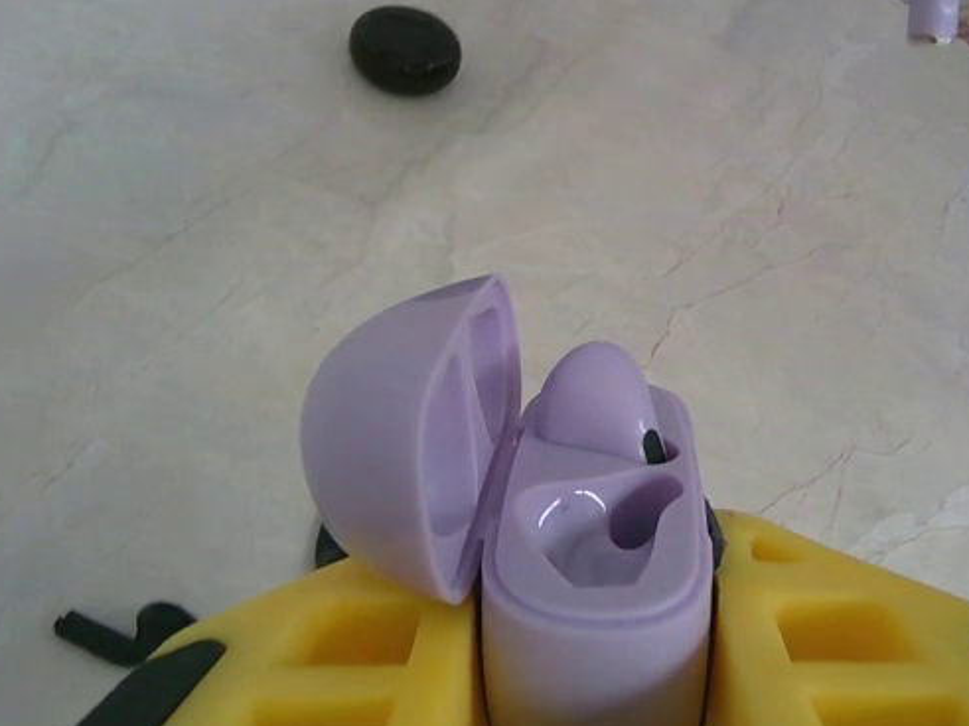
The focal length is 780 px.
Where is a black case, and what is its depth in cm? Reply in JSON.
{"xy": [407, 52], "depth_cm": 33.5}
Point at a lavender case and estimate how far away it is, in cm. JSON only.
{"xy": [575, 640], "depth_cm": 5.8}
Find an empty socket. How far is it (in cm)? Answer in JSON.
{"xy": [575, 529], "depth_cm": 7.2}
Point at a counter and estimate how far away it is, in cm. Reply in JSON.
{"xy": [762, 188], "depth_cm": 38.1}
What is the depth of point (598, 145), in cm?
36.3
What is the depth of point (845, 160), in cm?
42.0
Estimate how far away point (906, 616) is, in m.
0.062
